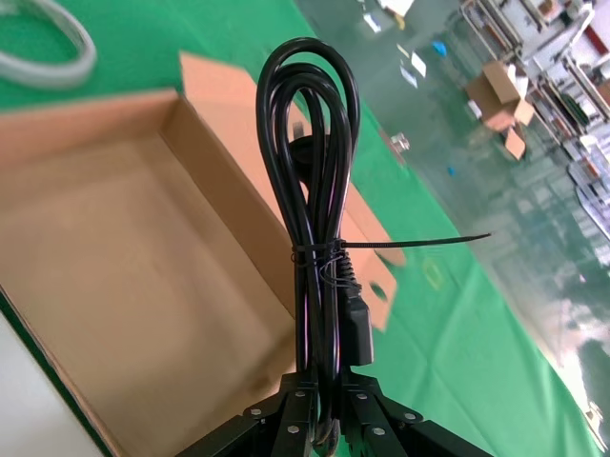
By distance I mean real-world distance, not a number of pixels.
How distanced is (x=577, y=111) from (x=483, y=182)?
345.1 cm

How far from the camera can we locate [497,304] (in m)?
0.64

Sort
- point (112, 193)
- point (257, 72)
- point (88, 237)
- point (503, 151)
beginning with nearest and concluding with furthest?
point (88, 237), point (112, 193), point (257, 72), point (503, 151)

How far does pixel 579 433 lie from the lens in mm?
600

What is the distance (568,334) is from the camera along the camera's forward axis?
3.21 metres

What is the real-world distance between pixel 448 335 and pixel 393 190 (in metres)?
0.23

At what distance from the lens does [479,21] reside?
18.171ft

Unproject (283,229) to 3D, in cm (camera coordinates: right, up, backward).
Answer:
(-2.1, 0.1, -33.2)

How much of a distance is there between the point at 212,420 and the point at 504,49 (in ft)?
22.10

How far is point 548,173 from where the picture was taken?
16.919ft

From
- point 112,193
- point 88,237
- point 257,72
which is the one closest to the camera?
point 88,237

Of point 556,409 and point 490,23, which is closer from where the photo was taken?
point 556,409

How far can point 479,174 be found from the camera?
3.40m

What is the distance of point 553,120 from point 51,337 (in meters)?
7.00

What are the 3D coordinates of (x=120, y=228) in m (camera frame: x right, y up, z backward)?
(-0.145, 0.001, -0.289)

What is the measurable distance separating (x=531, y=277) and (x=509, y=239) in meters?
0.38

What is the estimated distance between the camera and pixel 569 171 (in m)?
5.79

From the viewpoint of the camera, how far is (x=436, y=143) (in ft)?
10.01

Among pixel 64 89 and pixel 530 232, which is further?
pixel 530 232

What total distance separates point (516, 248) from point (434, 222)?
3.15m

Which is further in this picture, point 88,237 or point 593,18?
point 593,18

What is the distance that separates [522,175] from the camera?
173.06 inches

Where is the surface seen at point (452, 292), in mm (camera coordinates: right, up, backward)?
(218, -93, -560)
